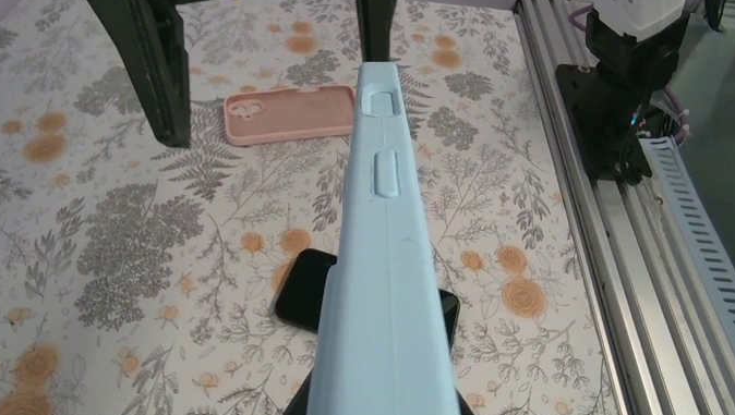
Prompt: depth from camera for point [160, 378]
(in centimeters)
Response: 35

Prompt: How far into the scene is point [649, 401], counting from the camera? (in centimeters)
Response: 37

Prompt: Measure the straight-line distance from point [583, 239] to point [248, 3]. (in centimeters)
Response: 56

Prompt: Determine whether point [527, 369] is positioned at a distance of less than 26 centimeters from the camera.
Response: no

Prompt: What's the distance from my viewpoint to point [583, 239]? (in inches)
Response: 18

